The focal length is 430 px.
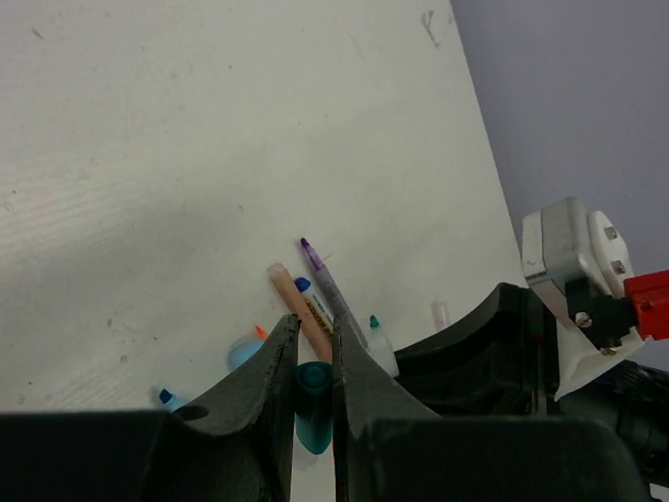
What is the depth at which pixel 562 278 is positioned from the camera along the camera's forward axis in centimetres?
15.2

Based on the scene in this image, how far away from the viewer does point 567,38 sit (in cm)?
55.1

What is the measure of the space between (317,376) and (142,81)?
198 mm

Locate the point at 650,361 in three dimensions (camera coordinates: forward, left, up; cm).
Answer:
(65.1, -49.8, -17.4)

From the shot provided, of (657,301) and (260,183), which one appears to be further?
(260,183)

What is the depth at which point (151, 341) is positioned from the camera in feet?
0.72

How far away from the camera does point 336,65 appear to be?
0.36 metres

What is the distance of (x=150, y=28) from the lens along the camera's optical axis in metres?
0.24

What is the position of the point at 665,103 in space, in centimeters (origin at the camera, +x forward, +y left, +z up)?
(51.9, -41.5, 18.4)

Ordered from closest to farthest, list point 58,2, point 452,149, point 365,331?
1. point 58,2
2. point 365,331
3. point 452,149

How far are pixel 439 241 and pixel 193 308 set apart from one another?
0.971ft

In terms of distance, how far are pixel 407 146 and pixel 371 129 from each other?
0.06 m

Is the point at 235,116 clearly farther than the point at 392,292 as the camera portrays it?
No

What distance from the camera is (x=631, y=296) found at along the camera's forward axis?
0.14 metres

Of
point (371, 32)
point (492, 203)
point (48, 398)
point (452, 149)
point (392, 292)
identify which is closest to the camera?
point (48, 398)

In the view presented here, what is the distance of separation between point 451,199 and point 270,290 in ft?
0.95

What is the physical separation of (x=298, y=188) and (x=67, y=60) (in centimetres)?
15.4

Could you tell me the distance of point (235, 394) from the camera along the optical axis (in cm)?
8.2

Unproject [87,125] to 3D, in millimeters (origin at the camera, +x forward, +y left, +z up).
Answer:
(209, 120, 61)

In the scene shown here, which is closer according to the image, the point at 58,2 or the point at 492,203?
the point at 58,2

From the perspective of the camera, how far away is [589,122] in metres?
0.57

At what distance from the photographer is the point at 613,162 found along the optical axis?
575 millimetres

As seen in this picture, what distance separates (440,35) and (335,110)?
10.59 inches
